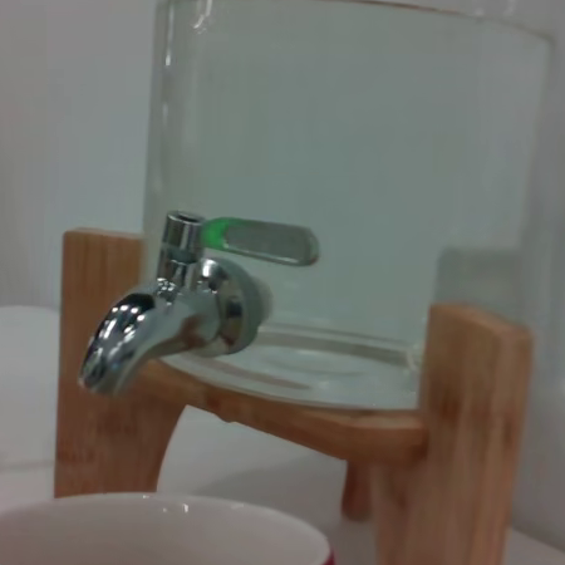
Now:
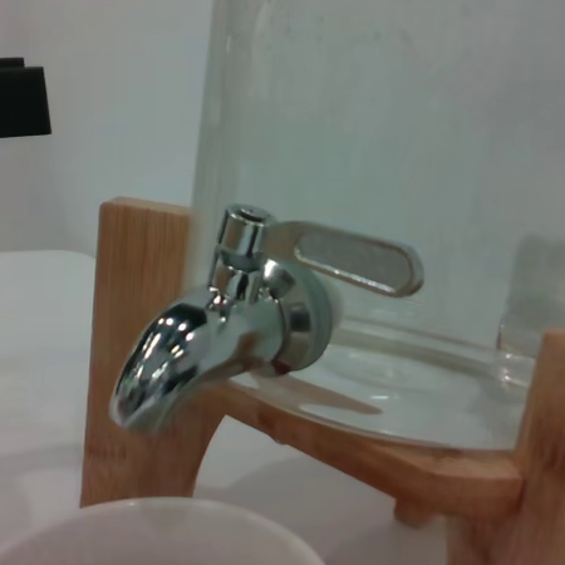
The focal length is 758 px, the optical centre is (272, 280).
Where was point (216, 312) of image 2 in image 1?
[163, 297]
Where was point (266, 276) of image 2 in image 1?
[205, 274]
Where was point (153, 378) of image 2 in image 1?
[111, 355]
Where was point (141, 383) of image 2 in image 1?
[101, 360]
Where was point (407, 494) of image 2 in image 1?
[330, 445]
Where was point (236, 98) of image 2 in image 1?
[175, 133]
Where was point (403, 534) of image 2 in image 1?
[351, 528]
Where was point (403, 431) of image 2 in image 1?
[326, 398]
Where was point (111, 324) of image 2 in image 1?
[76, 338]
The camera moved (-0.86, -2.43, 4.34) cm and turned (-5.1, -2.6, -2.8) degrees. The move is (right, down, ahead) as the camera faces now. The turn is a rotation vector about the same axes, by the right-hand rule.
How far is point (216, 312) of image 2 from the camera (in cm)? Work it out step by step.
In image 1: (163, 297)
Lens distortion: small
With the camera's turn undone = (163, 297) rotated by (5.1, 2.6, 2.8) degrees = (199, 225)
Shift in y = 225 − 312 = -87 px
Pixels from centre = 225 − 280 = -55 px
Depth = (focal length × move down − pixels from centre × move ahead) / shift = (758 × (-2.43) − (-55) × 4.34) / (-87) = (-1841.94 − (-238.7)) / (-87) = -1603.24 / (-87) = 18.4 cm
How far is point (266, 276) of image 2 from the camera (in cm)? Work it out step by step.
In image 1: (205, 274)
Lens distortion: small
With the camera's turn undone = (205, 274) rotated by (5.1, 2.6, 2.8) degrees = (241, 204)
Shift in y = 204 − 276 = -72 px
Pixels from centre = 204 − 280 = -76 px
Depth = (focal length × move down − pixels from centre × move ahead) / shift = (758 × (-2.43) − (-76) × 4.34) / (-72) = (-1841.94 − (-329.84)) / (-72) = -1512.1 / (-72) = 21.0 cm
